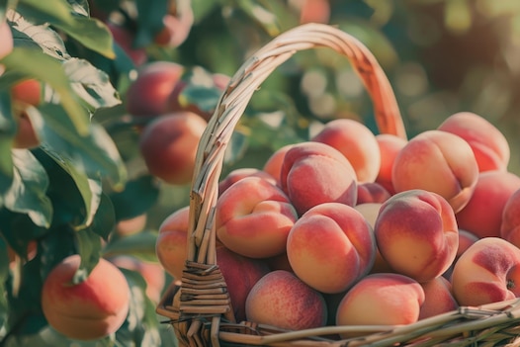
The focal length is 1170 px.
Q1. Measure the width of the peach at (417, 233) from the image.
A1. Around 7.4 cm across.

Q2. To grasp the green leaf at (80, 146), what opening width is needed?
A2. I'd estimate 3.4 cm.

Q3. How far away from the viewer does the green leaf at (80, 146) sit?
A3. Close to 88.6 cm.

